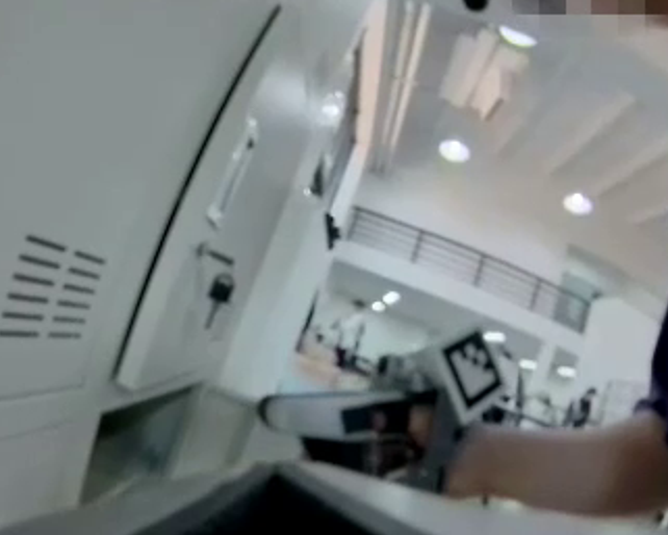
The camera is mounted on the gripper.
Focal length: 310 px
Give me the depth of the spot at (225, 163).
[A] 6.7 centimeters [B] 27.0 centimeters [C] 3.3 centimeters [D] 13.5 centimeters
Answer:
B
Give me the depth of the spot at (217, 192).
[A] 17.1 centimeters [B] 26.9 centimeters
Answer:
B
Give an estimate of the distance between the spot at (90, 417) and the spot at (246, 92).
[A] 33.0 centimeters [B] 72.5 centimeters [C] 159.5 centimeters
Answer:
A
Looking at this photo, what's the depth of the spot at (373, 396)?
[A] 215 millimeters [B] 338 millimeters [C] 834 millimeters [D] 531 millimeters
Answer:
A
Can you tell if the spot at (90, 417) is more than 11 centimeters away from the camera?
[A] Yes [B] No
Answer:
A
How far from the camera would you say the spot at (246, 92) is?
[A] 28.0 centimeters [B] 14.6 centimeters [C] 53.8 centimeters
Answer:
A
